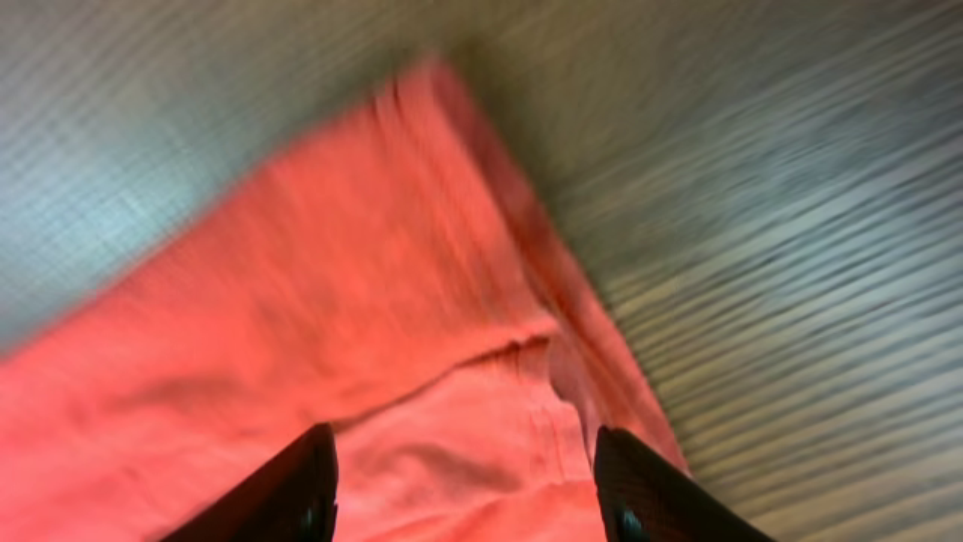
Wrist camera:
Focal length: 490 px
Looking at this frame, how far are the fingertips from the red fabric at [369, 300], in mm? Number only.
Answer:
71
